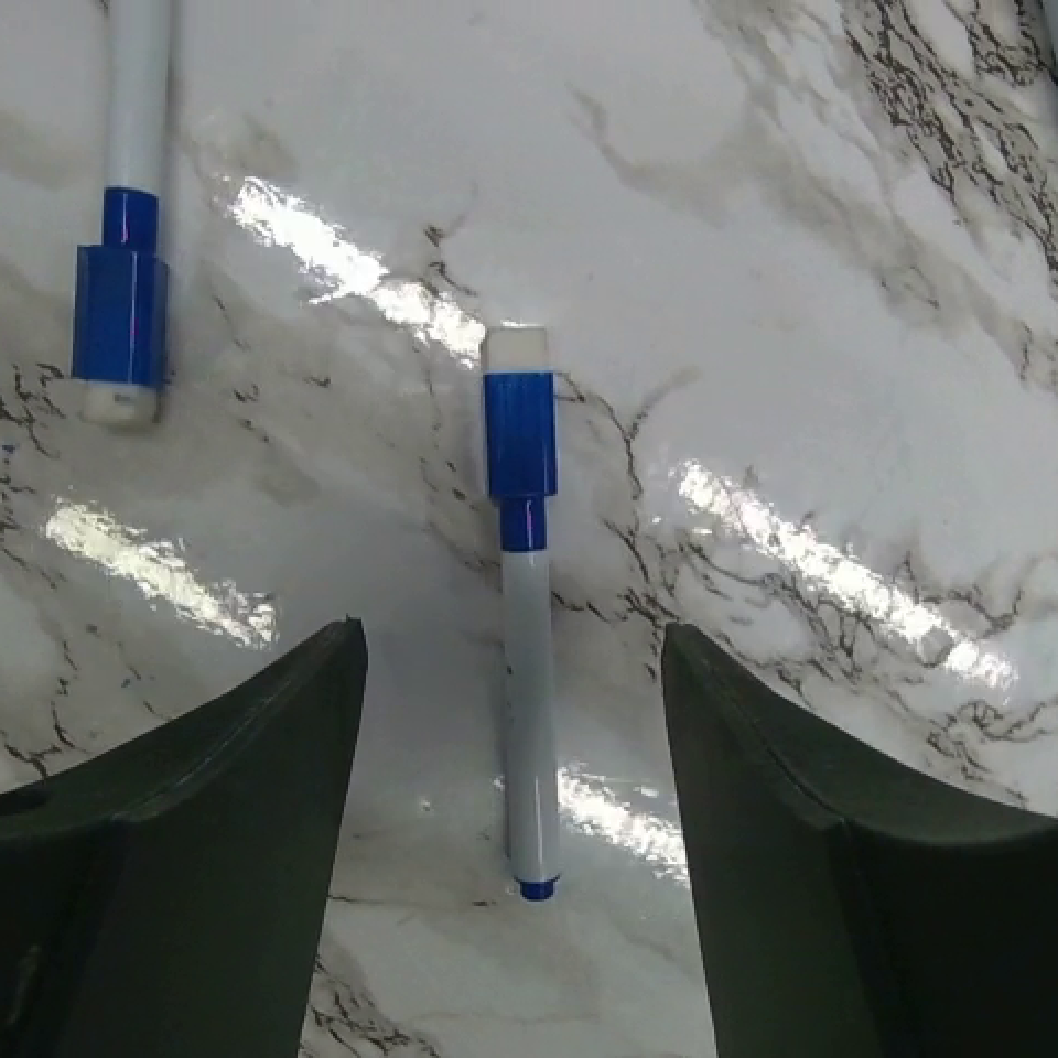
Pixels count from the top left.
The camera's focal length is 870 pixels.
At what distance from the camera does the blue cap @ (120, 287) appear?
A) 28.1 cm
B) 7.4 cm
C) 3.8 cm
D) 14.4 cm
D
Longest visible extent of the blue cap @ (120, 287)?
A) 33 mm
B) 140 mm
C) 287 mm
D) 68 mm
A
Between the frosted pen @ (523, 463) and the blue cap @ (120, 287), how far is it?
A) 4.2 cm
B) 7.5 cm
B
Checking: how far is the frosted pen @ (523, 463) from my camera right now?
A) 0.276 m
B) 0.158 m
B
